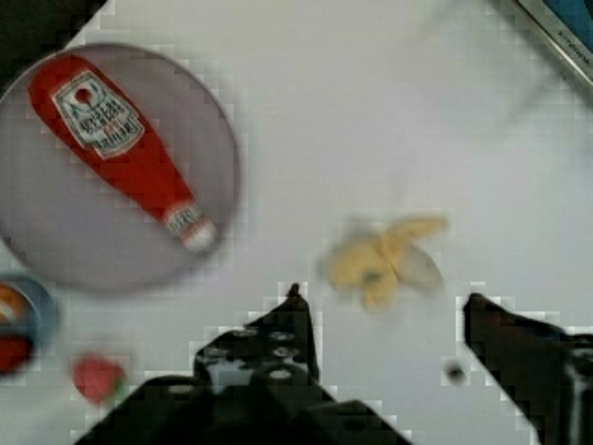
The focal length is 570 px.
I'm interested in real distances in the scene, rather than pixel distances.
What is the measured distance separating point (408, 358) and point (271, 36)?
35.2 centimetres

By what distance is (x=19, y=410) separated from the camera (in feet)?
1.871

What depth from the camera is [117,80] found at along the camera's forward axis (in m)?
0.554

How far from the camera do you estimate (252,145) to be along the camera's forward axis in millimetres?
574

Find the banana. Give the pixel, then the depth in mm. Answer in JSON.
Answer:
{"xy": [382, 260], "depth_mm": 579}

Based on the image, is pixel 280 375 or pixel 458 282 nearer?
pixel 280 375

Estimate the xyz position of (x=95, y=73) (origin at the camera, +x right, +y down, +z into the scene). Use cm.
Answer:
(-19.0, -14.1, 53.6)

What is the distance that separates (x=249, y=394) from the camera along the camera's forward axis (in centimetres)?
10.8

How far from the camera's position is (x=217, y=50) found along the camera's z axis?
56.8 cm

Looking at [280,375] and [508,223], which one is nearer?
[280,375]

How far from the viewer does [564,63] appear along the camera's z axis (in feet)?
1.907

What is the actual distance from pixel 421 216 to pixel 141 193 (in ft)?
0.908

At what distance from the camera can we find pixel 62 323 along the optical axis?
22.64 inches

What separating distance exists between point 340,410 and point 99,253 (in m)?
0.522

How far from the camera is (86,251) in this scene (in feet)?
1.868

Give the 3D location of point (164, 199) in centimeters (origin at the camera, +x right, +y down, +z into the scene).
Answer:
(-12.6, -2.2, 54.0)

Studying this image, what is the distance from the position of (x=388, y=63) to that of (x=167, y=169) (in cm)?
24.4
